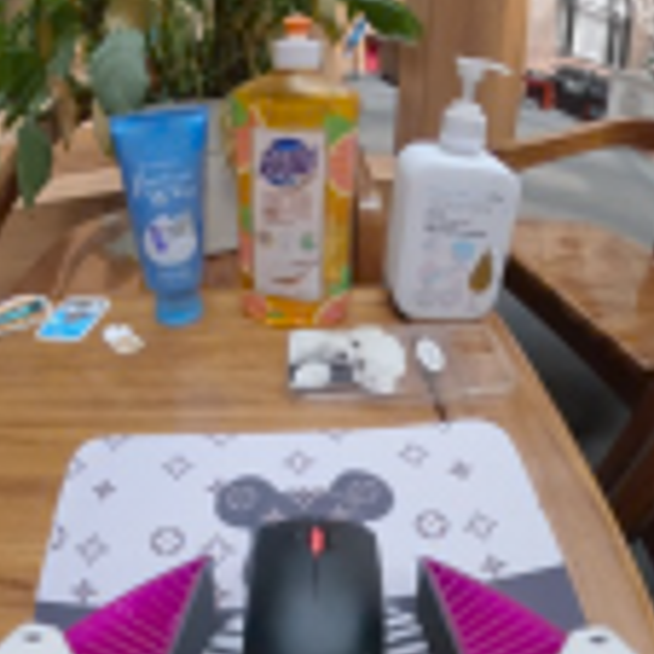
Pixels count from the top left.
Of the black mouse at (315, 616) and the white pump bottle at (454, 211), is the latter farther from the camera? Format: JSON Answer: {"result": true}
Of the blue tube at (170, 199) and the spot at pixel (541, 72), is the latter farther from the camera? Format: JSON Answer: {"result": true}
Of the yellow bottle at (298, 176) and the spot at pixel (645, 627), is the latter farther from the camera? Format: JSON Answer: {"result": false}
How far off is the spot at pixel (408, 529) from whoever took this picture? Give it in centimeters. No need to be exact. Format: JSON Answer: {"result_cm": 23}
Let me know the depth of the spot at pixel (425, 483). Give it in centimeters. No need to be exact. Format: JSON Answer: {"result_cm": 26}
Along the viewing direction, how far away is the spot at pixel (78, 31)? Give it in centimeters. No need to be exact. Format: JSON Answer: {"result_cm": 57}
